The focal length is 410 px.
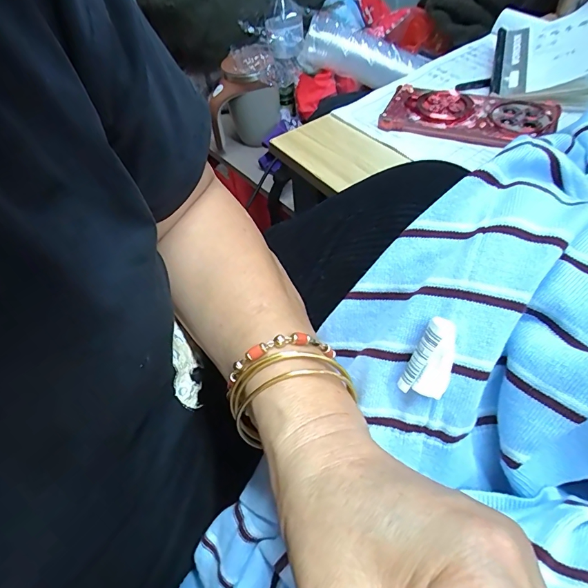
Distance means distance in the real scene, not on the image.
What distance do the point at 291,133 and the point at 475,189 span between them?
0.931ft

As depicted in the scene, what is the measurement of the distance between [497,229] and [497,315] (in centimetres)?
4.0

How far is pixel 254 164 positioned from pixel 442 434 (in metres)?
0.606

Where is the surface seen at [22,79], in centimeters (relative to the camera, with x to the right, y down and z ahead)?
(-9.3, -7.4, 13.9)

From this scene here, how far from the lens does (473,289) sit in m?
0.187

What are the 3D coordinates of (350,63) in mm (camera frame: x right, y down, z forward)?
(93, -375, 661)

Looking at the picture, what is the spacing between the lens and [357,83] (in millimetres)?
671

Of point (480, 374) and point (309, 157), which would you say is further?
point (309, 157)

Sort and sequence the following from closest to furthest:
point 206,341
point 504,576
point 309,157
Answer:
point 504,576, point 206,341, point 309,157

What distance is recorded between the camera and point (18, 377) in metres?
0.149

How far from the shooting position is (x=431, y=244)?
0.203m

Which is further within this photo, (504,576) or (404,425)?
(404,425)

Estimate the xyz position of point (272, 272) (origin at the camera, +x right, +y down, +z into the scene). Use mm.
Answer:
(-13, -13, 245)

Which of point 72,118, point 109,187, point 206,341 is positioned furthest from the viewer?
point 206,341

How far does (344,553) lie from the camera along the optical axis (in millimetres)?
127

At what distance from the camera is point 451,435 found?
0.192 m

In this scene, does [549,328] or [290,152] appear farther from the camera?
[290,152]

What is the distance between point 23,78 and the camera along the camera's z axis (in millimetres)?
140

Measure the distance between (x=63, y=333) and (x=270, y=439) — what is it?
0.305ft

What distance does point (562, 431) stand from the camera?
0.578 feet

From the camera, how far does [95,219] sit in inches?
6.90

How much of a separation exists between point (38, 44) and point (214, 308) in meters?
0.138
